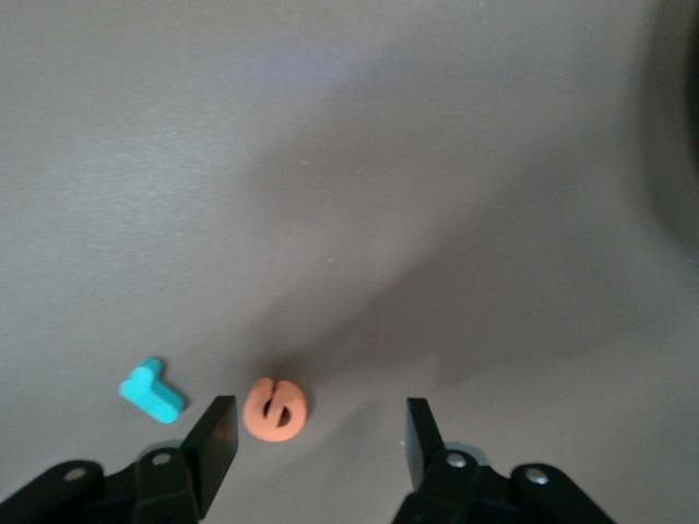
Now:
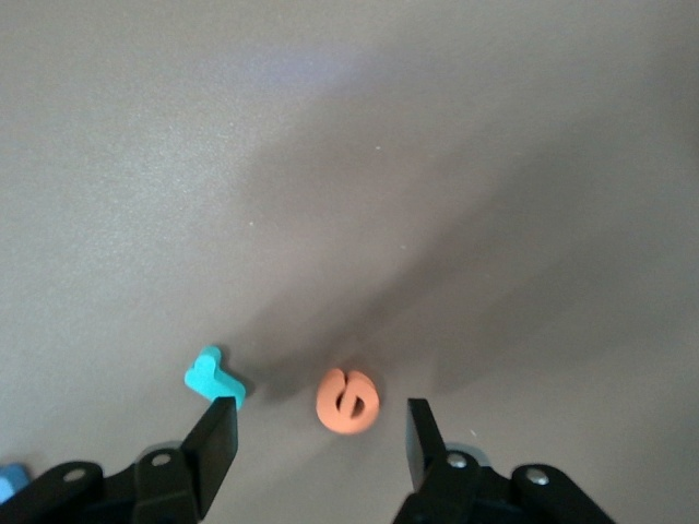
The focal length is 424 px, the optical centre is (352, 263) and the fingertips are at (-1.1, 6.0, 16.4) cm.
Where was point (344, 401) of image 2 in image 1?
[271, 410]
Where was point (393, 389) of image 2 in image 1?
[322, 398]
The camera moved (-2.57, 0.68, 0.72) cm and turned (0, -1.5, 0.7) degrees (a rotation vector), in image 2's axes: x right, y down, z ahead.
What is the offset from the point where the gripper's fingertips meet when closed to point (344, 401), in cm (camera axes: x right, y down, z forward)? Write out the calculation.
In image 1: (271, 410)
Lens distortion: small
With the camera's turn undone = (271, 410) rotated by (0, 1.5, -0.7) degrees = (284, 410)
Parallax in x = 284 − 344 = -60 px
Pixels from centre = 284 − 352 = -68 px
Depth = (focal length × move right − pixels from centre × move ahead) ÷ parallax = (424 × (-2.57) − (-68) × 0.72) ÷ (-60) = (-1089.68 − (-48.96)) ÷ (-60) = -1040.72 ÷ (-60) = 17.3 cm
Right of the camera = (x − centre x) × depth ÷ focal length = (344 − 352) × 17.3 ÷ 424 = -0.3 cm
Down from the camera = (y − centre y) × depth ÷ focal length = (401 − 263) × 17.3 ÷ 424 = 5.6 cm
Offset = (right, down, depth) − fingertips = (-0.3, 5.6, 17.3) − (-1.1, 6.0, 16.4) = (0.8, -0.4, 0.9) cm
Between the fingers? maybe
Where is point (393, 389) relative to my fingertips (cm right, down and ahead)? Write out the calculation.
In image 1: (322, 398)
Lens distortion: small
With the camera's turn undone = (322, 398) rotated by (0, 1.5, -0.7) degrees = (335, 398)
Parallax in x = 335 − 393 = -58 px
Pixels from centre = 335 − 352 = -17 px
Depth = (focal length × move right − pixels from centre × move ahead) ÷ parallax = (424 × (-2.57) − (-17) × 0.72) ÷ (-58) = (-1089.68 − (-12.24)) ÷ (-58) = -1077.44 ÷ (-58) = 18.6 cm
Right of the camera = (x − centre x) × depth ÷ focal length = (393 − 352) × 18.6 ÷ 424 = 1.8 cm
Down from the camera = (y − centre y) × depth ÷ focal length = (389 − 263) × 18.6 ÷ 424 = 5.5 cm
Offset = (right, down, depth) − fingertips = (1.8, 5.5, 18.6) − (-1.1, 6.0, 16.4) = (2.9, -0.5, 2.2) cm
Between the fingers? no
